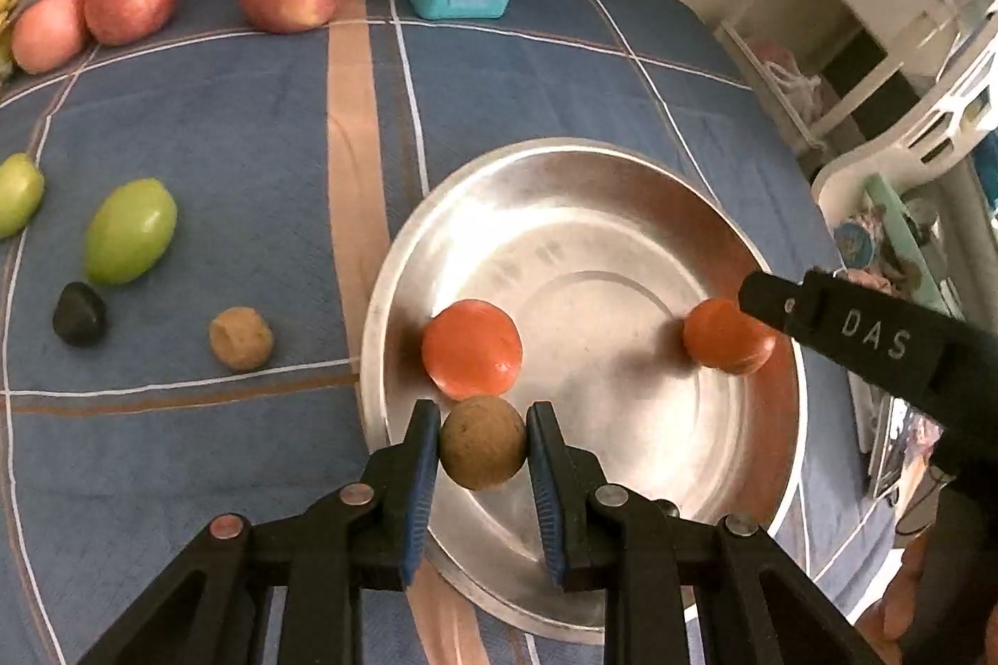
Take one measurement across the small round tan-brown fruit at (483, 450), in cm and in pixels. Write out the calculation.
Physical size ≈ 2.5 cm
Edge pixels: (483, 395), (483, 489)
Size in pixels = 489 − 395 = 94 px
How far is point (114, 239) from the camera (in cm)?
13.2
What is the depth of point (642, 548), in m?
0.059
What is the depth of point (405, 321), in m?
0.163
